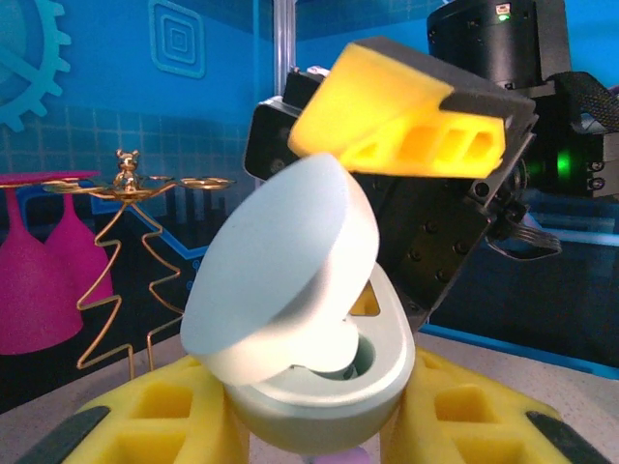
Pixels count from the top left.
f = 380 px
Say whether the charging case at (328, 387) is located less than 5 inches from the camera that shot this. Yes or no?
Answer: yes
What distance is pixel (87, 261) from the camera at? Roughly is fine. Say it as you would aloud.
Answer: eighteen inches
Camera-to-pixel (172, 238) range? Roughly is fine. Say it as you would aloud.
Answer: twenty-seven inches
What's the distance to pixel (156, 56) from the camera position? Roughly is fine. Say it as you would aloud.
Answer: twenty-four inches
Where along the depth axis is pixel (486, 105), counting from the camera? Roughly is fine. Say it as you would aloud.
Answer: four inches
Pixel (82, 16) is it farther from camera than pixel (389, 385)? Yes or no?
Answer: yes
Along the viewing direction, how far away is pixel (381, 345)? Roughly is fine. Say it as you would aloud.
Answer: three inches
